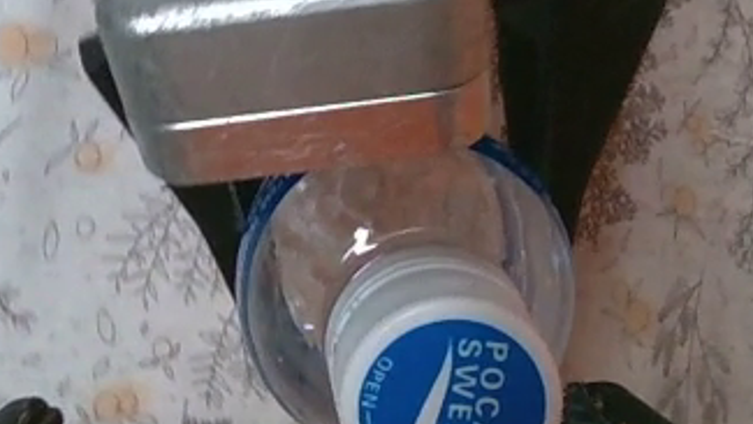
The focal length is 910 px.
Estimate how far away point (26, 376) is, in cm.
27.3
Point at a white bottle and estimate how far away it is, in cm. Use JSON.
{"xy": [404, 288], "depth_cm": 12.1}
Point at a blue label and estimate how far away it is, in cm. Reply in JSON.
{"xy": [457, 397], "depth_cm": 11.7}
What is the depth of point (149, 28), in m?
0.090
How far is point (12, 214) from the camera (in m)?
0.276
